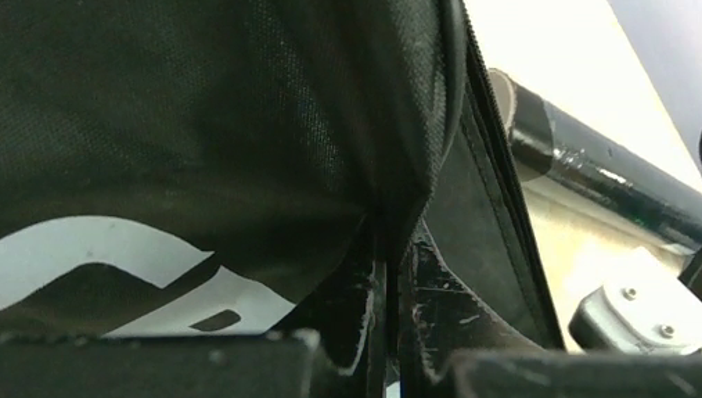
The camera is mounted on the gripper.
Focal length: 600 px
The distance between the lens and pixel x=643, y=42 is 74.5 centimeters.
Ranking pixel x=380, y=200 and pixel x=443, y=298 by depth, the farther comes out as pixel x=380, y=200.
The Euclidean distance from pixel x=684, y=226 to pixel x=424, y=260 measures 53.3 centimeters.
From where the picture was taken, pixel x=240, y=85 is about 12.0 centimeters away.
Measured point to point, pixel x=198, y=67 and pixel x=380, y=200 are 4.5 centimeters apart.
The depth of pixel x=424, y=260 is 11.2 centimeters.
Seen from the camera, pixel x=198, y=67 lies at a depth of 11.8 centimeters.
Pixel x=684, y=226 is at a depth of 54.9 centimeters.
